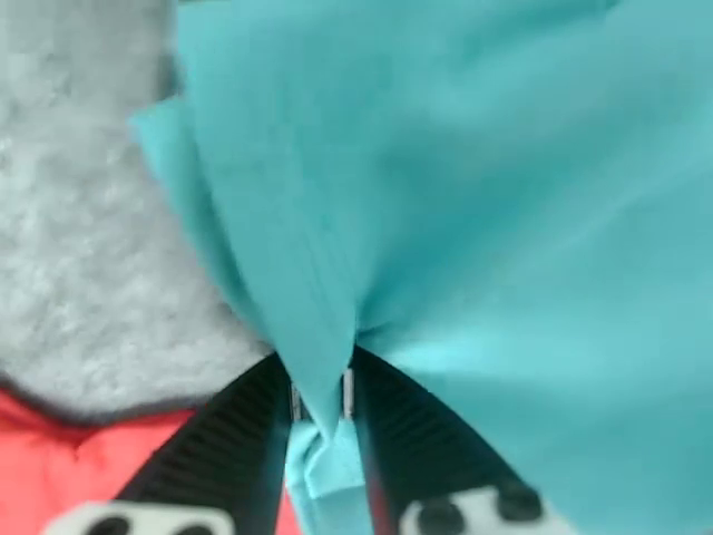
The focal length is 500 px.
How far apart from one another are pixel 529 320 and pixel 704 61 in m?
0.06

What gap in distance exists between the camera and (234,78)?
84mm

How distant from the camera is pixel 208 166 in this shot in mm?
91

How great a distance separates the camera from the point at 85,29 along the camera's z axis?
81 mm

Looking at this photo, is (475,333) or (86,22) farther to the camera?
(475,333)

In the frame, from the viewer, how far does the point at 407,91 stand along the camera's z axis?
91 millimetres

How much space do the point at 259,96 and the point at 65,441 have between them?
0.09 meters

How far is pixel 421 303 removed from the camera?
113 millimetres

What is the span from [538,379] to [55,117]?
0.378 feet

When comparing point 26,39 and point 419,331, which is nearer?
point 26,39

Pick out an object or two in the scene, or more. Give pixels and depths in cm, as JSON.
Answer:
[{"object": "teal cloth", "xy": [479, 201], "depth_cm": 10.3}]

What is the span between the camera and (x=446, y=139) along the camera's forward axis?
0.314 ft

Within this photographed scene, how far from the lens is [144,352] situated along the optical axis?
0.375 ft

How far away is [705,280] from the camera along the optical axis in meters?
0.11

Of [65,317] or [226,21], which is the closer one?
[226,21]

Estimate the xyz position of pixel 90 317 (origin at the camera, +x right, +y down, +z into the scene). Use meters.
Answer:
(-0.057, 0.010, 0.108)

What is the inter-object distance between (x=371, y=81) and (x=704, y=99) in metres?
0.06

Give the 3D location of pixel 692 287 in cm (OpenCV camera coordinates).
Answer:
(7.6, 0.4, 11.4)
